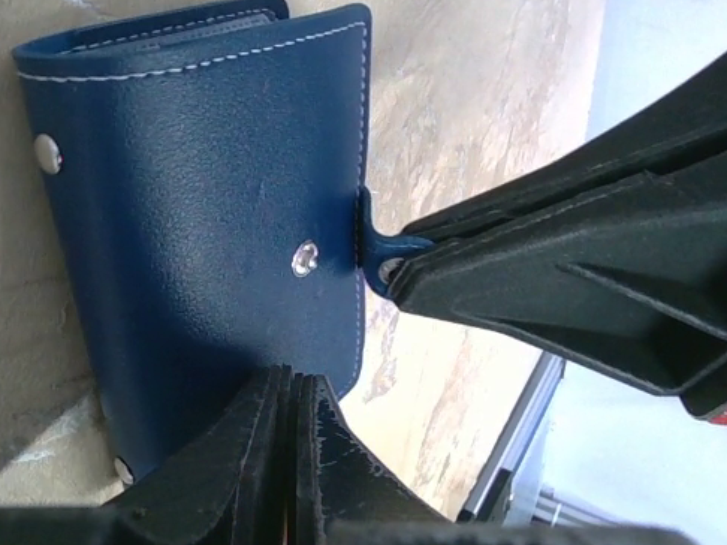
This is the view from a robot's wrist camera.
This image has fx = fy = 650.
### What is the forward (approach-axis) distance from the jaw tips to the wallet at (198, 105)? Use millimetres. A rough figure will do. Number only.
15

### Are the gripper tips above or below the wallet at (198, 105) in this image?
below

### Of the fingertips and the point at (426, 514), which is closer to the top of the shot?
the fingertips

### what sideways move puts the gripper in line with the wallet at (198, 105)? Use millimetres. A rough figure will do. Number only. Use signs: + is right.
-14

